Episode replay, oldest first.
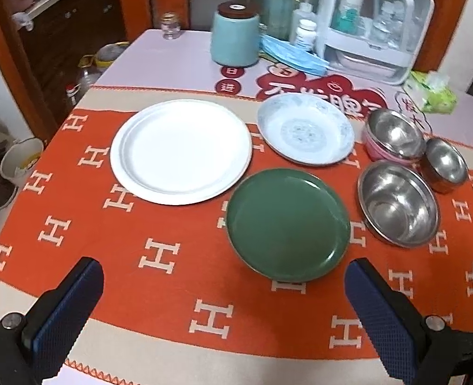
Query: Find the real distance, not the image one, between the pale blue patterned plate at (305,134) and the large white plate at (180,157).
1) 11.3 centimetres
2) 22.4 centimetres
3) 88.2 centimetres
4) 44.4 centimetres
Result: 2) 22.4 centimetres
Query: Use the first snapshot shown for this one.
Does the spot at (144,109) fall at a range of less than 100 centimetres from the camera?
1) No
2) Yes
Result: 2) Yes
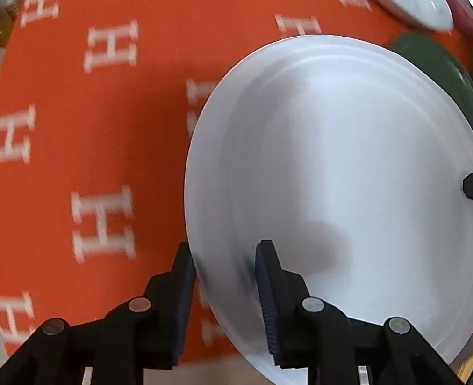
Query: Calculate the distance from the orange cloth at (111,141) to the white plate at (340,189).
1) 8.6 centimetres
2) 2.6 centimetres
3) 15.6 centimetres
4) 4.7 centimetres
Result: 3) 15.6 centimetres
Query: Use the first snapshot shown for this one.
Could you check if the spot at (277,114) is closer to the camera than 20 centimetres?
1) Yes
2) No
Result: 2) No
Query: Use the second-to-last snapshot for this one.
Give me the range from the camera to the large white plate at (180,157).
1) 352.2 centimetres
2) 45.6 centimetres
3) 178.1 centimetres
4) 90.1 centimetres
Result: 2) 45.6 centimetres
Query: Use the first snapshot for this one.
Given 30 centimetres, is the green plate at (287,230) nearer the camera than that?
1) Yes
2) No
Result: 2) No
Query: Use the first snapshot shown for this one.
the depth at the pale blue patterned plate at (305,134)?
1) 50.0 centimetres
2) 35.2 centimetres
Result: 1) 50.0 centimetres
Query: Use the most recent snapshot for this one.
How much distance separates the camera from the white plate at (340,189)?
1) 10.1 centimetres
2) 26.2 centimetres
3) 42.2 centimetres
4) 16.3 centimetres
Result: 4) 16.3 centimetres
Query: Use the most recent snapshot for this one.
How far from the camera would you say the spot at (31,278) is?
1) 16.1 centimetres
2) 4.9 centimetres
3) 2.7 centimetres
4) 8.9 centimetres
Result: 1) 16.1 centimetres
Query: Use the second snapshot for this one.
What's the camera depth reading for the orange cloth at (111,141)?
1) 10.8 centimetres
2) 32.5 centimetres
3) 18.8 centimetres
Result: 3) 18.8 centimetres
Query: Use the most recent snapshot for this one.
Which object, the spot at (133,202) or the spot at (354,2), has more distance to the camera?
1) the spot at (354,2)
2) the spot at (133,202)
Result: 1) the spot at (354,2)
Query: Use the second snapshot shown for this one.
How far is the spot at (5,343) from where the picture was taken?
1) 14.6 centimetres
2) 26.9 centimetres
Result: 1) 14.6 centimetres
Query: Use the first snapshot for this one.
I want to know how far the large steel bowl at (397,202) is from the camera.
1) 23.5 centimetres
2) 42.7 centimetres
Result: 2) 42.7 centimetres
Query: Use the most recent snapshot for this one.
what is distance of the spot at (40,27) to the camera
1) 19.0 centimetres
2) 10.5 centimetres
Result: 1) 19.0 centimetres
